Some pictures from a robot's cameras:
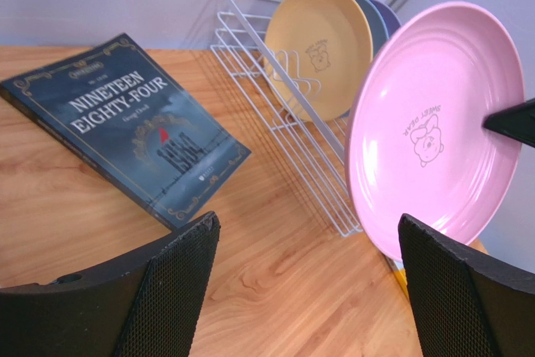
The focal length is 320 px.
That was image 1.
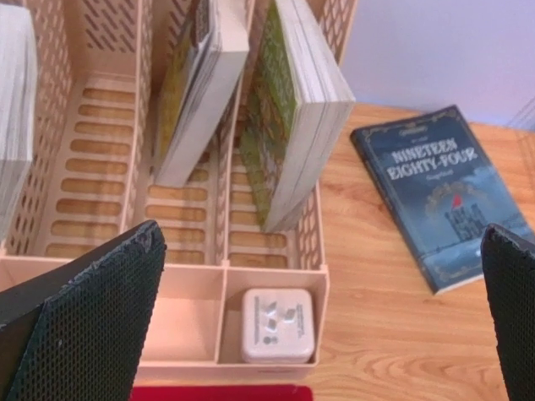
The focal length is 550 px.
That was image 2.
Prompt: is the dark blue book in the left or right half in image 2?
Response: right

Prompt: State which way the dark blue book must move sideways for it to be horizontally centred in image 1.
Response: right

